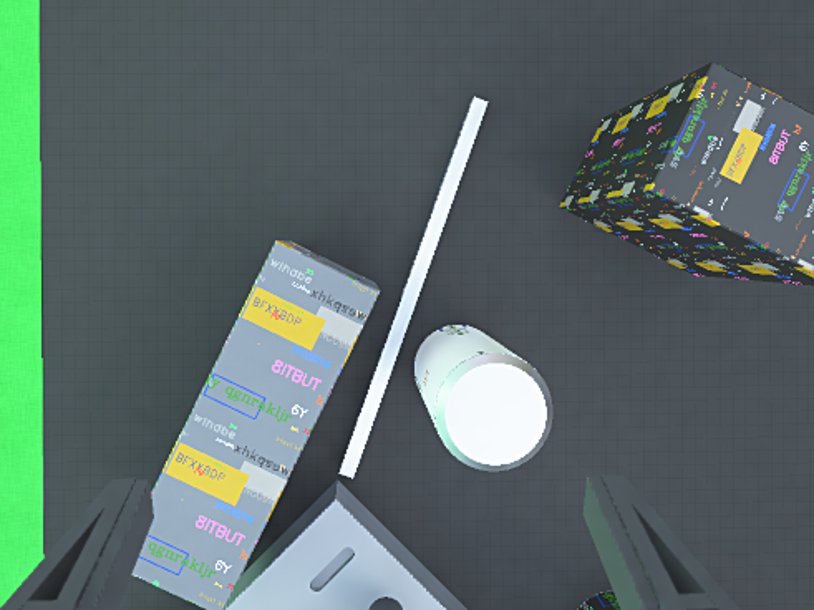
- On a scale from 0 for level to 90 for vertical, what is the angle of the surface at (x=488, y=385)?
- Roughly 0 degrees
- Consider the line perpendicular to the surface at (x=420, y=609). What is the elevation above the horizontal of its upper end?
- Roughly 90 degrees
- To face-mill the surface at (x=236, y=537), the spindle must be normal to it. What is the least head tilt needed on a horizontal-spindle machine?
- Roughly 90 degrees
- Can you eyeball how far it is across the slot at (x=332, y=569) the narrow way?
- Roughly 8 mm
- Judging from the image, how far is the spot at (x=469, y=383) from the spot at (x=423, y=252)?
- Roughly 136 mm
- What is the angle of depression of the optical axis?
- Roughly 84 degrees
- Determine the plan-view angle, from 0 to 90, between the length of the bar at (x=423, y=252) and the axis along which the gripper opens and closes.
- Roughly 70 degrees
